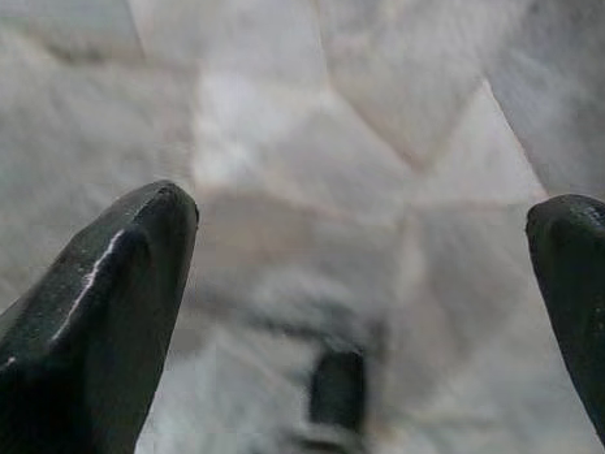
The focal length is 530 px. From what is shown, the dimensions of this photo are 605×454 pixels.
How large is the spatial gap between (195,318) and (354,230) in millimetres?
230

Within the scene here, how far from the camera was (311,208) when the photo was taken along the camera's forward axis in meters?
0.679

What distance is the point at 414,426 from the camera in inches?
25.81

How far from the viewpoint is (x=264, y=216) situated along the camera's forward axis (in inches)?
26.93

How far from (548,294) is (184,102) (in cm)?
66.3

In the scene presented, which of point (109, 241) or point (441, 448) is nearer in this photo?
point (109, 241)

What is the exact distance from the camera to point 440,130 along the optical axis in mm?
666

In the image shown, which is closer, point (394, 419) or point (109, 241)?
point (109, 241)

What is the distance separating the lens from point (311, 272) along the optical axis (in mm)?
674

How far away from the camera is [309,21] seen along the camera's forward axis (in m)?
0.689

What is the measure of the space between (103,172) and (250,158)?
0.198m

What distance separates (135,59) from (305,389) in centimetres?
48.8

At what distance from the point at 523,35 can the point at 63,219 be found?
25.55 inches

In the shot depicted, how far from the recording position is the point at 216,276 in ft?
2.246

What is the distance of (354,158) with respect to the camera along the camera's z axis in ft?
2.218

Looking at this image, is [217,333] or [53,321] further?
[217,333]

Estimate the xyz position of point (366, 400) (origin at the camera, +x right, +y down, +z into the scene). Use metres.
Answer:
(0.078, 0.209, 0.648)

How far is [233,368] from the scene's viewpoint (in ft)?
2.210

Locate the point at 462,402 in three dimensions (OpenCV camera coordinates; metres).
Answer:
(0.197, 0.215, 0.652)

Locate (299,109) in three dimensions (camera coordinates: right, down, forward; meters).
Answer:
(-0.003, -0.153, 0.686)
